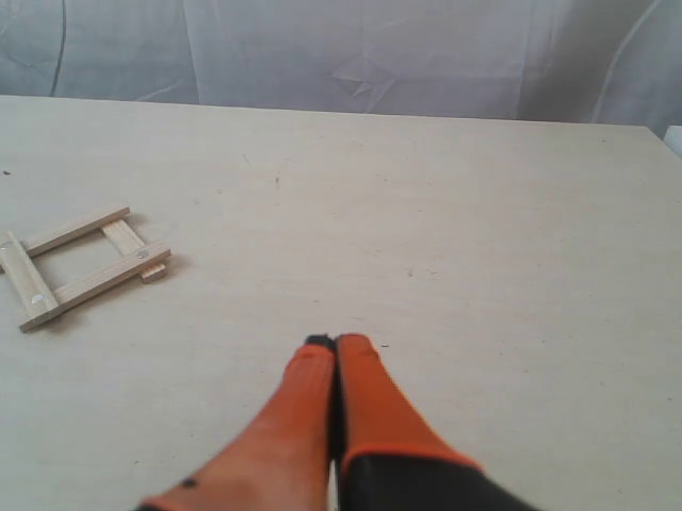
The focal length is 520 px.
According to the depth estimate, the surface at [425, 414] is 30.8 centimetres from the camera.
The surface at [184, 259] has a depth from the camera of 42.0 centimetres.
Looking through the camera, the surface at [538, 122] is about 66.1 centimetres away.
